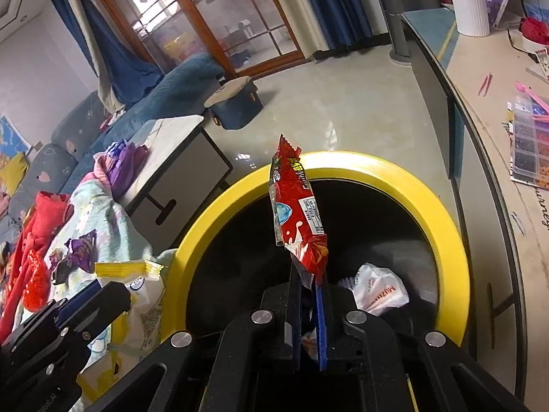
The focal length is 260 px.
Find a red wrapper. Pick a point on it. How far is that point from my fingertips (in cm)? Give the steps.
Where the fingertips would meet: pixel (308, 274), depth ~ 12.9 cm
Red wrapper: pixel (299, 229), depth ~ 12.1 cm
Ahead = object depth - fingertip depth = 12.1 - 12.9 = -0.8 cm
Right of the fingertips ~ -0.4 cm
Down from the fingertips ~ -2.4 cm
Total distance = sqrt(ahead**2 + right**2 + down**2) = sqrt((-0.8)**2 + (-0.4)**2 + (-2.4)**2) = 2.6 cm
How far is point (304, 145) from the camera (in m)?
1.168
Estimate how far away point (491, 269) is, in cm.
29.1
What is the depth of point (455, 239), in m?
0.149
